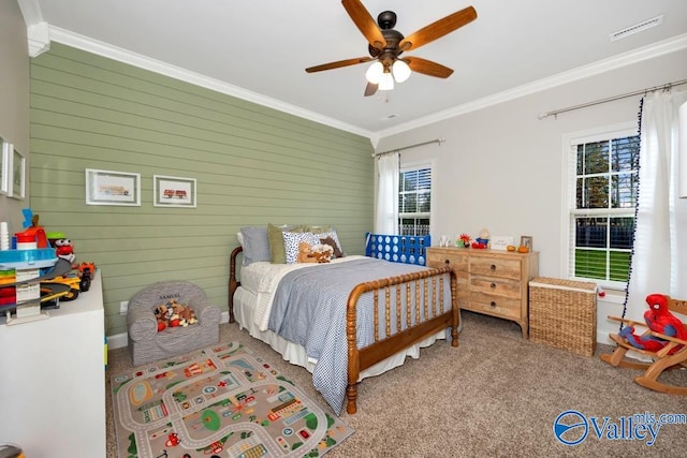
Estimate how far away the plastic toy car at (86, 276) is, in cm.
192.7
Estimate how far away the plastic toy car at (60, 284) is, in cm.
148.1
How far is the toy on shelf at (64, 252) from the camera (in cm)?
213.7
